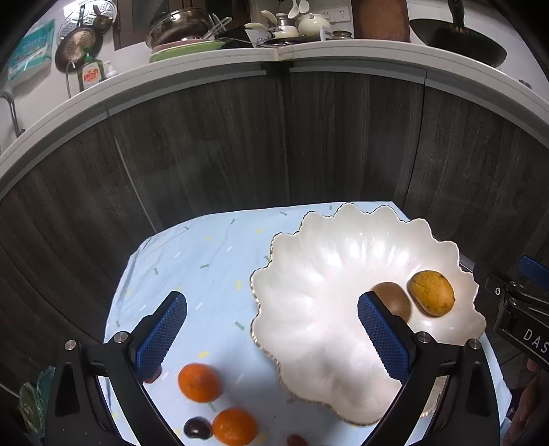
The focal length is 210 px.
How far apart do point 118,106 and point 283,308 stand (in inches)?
18.11

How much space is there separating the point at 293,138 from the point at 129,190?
46.4cm

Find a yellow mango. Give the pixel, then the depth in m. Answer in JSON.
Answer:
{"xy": [431, 292], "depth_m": 0.199}

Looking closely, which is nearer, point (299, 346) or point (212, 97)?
point (299, 346)

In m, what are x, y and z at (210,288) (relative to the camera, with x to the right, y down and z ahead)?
(-0.091, 0.082, 0.295)

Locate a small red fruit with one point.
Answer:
[296,440]

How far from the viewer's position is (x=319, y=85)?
404 millimetres

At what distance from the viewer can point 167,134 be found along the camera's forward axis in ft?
1.239

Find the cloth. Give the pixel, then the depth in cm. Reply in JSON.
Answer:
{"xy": [206, 261], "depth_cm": 33.4}

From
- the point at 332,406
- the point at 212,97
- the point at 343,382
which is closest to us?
the point at 332,406

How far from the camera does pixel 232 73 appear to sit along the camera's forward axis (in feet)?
1.286

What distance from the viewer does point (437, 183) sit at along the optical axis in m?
0.317

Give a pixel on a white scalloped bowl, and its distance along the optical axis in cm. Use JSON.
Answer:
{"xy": [329, 261], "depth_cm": 29.7}

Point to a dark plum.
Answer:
(197, 429)

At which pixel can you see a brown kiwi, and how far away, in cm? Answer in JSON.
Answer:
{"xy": [393, 300], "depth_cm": 19.1}

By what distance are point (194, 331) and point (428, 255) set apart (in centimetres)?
34.5

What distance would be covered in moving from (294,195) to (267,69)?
42.5 centimetres

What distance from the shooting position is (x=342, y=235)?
30.0 centimetres

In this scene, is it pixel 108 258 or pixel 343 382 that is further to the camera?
pixel 108 258

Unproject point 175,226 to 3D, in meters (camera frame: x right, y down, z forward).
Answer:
(-0.202, -0.014, 0.408)

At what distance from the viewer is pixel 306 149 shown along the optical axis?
1.838 ft

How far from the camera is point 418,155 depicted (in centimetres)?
32.4

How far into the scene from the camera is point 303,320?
0.240m
